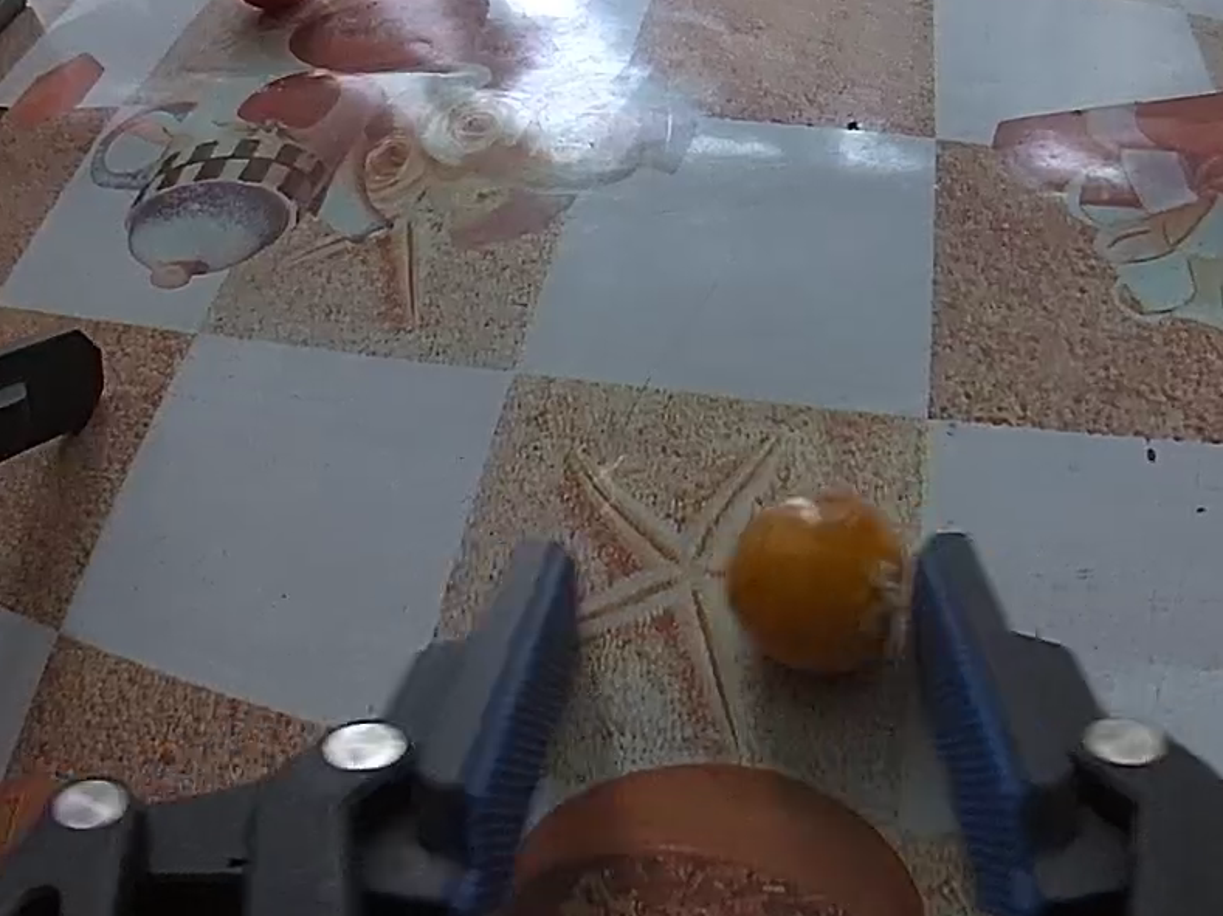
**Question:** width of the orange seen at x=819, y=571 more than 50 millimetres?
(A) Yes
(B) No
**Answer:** B

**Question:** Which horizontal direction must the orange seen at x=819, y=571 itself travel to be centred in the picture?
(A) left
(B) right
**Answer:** A

